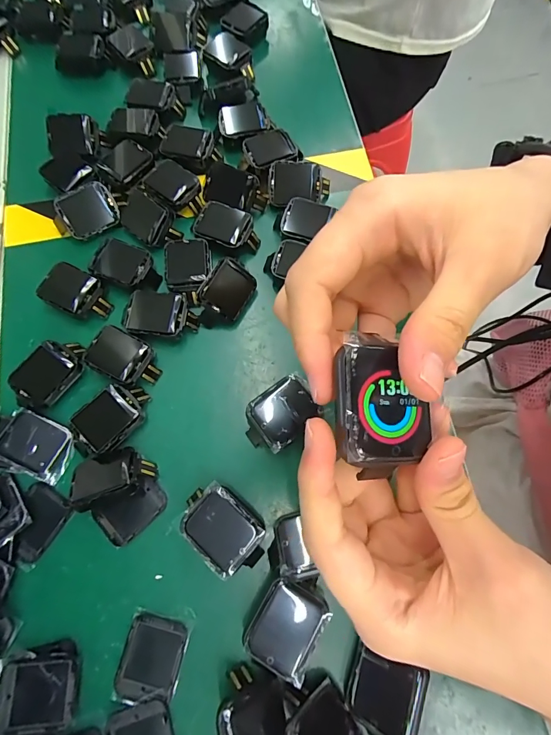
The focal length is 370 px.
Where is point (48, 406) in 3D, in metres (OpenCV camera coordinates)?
(-0.150, 0.025, 0.245)

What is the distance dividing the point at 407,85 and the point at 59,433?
2.459ft

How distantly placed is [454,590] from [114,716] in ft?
0.64

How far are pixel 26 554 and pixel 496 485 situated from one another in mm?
363

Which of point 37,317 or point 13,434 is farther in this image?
point 37,317

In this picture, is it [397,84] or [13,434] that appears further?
[397,84]

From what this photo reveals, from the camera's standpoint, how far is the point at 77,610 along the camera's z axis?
21.5 cm

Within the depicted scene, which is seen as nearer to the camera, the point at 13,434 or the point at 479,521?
the point at 479,521

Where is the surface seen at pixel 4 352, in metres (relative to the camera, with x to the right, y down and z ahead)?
(-0.193, -0.011, 0.263)

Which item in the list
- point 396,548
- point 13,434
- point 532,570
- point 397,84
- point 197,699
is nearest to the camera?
point 532,570

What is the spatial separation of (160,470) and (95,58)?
1.182ft

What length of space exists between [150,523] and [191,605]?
0.05 m

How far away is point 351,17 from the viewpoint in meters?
0.56

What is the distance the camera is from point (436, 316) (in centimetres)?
12.2

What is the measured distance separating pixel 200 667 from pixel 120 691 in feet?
0.14

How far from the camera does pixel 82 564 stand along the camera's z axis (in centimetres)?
22.1

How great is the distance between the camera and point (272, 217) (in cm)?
29.4

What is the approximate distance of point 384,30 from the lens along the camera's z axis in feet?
1.85

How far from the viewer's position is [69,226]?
27.7 cm

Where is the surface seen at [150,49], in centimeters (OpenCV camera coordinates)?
(-11.2, -28.6, 33.3)

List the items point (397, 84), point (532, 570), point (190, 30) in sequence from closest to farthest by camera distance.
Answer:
point (532, 570)
point (190, 30)
point (397, 84)

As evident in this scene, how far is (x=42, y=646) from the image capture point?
208 mm

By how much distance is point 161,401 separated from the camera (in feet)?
0.83
